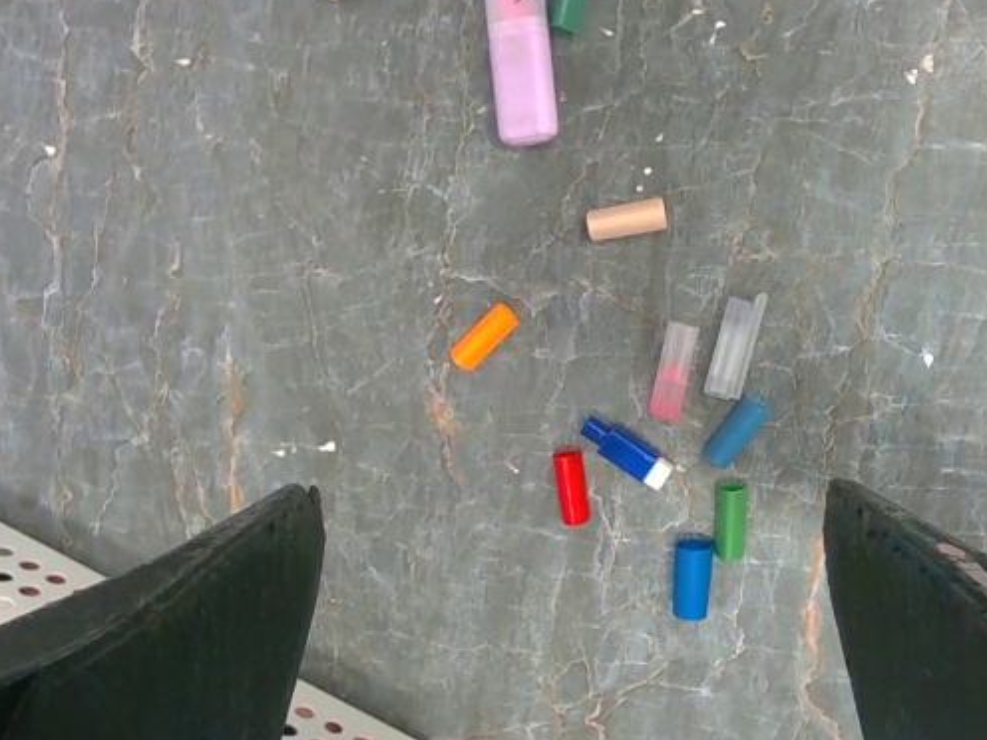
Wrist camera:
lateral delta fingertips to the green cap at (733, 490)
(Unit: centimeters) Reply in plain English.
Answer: The left-right offset of the green cap at (733, 490) with respect to the end effector is 6.4cm right.
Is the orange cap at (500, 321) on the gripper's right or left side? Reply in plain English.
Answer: Relative to the end effector, the orange cap at (500, 321) falls on the left.
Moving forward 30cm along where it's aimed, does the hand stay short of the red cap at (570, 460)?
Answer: No
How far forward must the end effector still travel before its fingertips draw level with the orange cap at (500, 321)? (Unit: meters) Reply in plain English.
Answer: The orange cap at (500, 321) lies ahead of the gripper tips, along the gripper axis, by 0.169m.
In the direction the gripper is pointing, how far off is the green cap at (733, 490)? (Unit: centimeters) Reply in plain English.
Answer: The forward distance from the fingertips along the gripper's axis to the green cap at (733, 490) is 11.0cm.
